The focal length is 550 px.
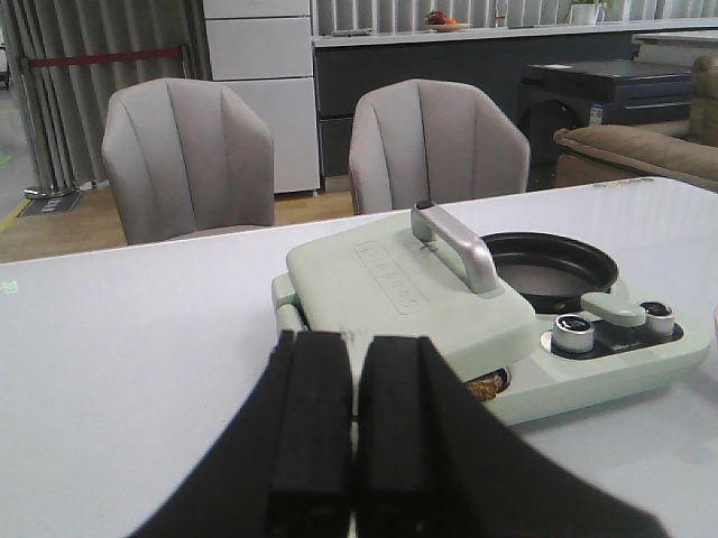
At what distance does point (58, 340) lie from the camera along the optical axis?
2.067ft

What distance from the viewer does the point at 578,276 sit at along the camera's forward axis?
60.5 cm

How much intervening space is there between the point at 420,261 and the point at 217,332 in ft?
0.871

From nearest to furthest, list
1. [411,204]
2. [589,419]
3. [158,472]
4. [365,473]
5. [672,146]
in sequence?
[365,473] < [158,472] < [589,419] < [411,204] < [672,146]

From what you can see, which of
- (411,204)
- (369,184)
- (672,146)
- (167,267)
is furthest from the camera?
(672,146)

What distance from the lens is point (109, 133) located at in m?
1.511

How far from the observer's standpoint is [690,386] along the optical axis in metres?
0.517

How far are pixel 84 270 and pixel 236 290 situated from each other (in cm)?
24.6

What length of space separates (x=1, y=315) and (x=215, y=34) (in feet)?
8.871

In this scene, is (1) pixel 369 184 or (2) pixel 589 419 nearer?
(2) pixel 589 419

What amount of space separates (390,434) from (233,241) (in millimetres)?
821

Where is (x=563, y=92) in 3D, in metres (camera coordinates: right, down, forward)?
(0.815, -0.607, 2.215)

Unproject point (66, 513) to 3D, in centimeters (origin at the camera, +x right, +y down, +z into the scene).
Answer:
(-21.5, 19.8, 40.7)

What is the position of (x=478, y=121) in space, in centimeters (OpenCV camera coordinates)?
(31.2, -32.3, 145.4)

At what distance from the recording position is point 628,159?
1677 millimetres

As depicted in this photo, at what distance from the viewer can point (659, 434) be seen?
18.15 inches

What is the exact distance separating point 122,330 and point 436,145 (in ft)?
3.384

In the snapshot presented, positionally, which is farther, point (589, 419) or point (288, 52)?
point (288, 52)

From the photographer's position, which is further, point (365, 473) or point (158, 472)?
point (158, 472)

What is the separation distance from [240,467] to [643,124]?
2.282 metres

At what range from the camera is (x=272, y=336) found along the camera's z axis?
0.622m

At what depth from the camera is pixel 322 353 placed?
0.106m

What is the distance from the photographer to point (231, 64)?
313.5 centimetres
